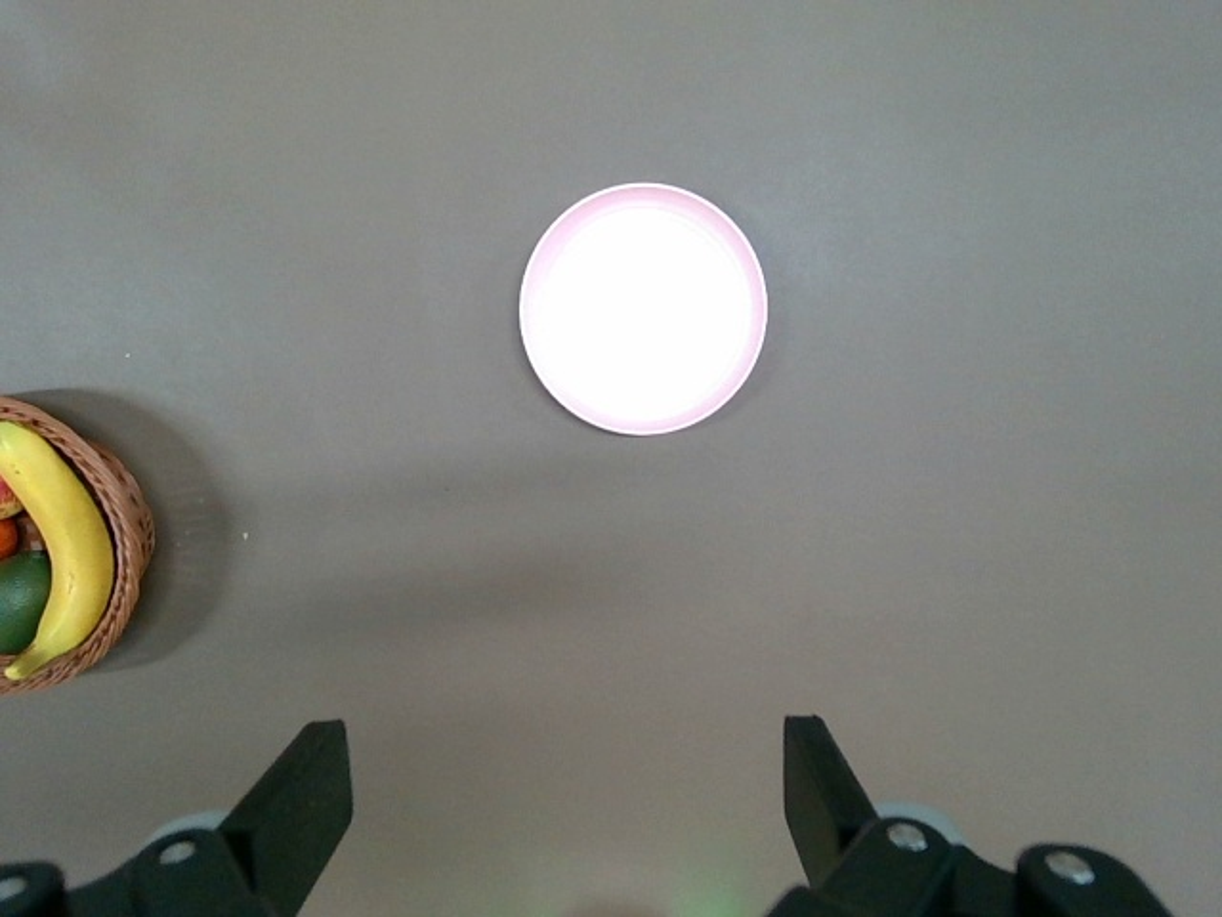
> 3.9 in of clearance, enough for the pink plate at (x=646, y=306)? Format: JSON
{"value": false}
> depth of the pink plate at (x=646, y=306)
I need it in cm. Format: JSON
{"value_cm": 59.6}
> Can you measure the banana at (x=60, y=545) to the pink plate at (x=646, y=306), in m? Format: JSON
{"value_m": 0.496}
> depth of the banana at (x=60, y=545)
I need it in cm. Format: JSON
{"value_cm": 57.0}
